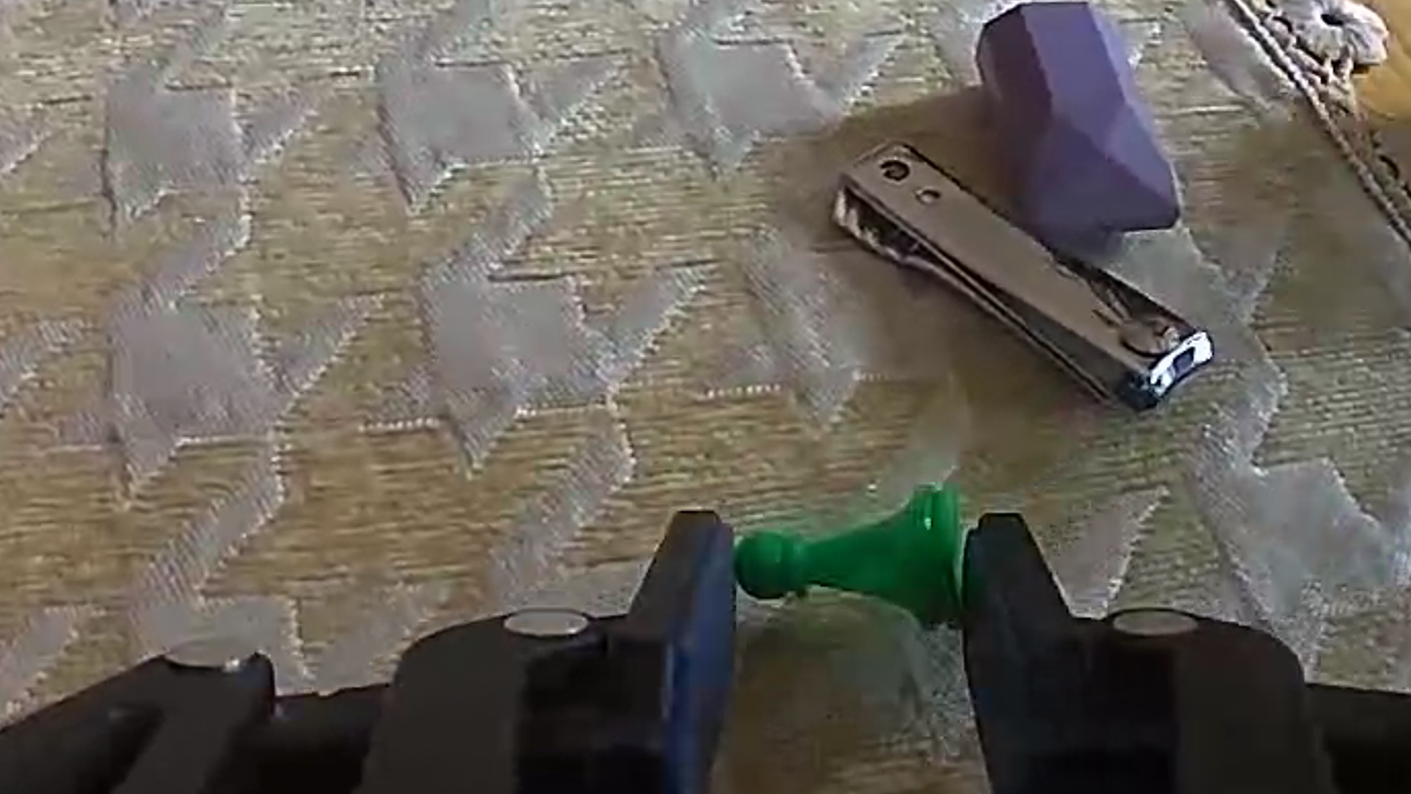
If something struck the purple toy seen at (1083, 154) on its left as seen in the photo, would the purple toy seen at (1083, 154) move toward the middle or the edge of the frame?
the edge
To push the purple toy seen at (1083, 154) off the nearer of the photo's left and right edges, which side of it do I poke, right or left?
left
